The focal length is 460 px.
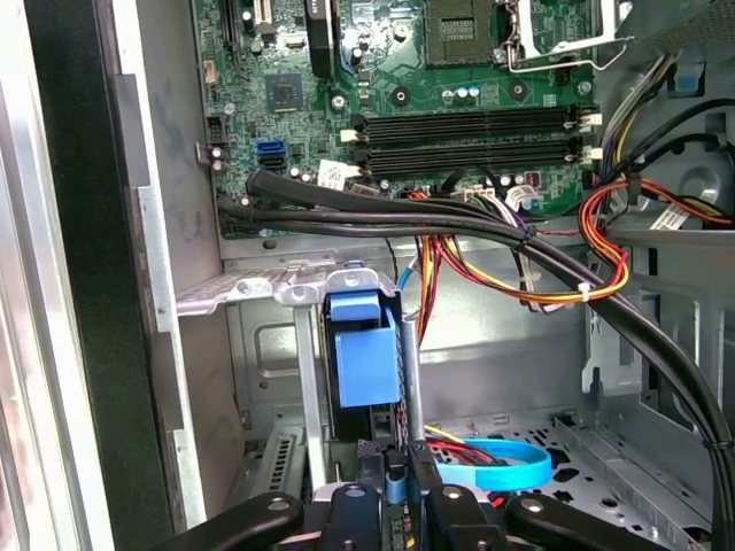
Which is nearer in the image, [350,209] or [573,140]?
[350,209]

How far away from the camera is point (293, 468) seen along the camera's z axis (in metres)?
0.265

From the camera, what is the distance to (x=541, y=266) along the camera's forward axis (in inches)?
9.78

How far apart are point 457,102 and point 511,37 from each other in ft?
0.167

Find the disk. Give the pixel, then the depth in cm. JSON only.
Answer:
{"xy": [365, 365], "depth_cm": 15.6}

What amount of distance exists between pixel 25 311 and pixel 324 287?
0.286ft

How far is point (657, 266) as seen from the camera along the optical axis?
248 millimetres

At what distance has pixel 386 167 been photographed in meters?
0.279

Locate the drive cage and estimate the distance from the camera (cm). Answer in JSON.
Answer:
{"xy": [276, 292], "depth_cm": 15.0}

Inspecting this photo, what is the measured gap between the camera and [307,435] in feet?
0.529

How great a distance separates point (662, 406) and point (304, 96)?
324 mm

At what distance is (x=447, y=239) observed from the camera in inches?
9.27

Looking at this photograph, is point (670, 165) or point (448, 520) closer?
point (448, 520)

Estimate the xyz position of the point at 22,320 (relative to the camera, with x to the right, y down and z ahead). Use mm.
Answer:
(-100, 12, 130)

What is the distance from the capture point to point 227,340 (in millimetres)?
300

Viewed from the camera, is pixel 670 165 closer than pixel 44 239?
No

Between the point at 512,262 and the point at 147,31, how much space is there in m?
0.251

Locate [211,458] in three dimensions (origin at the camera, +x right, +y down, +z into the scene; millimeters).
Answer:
(-78, 89, 226)

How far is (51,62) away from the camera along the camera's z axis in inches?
4.82
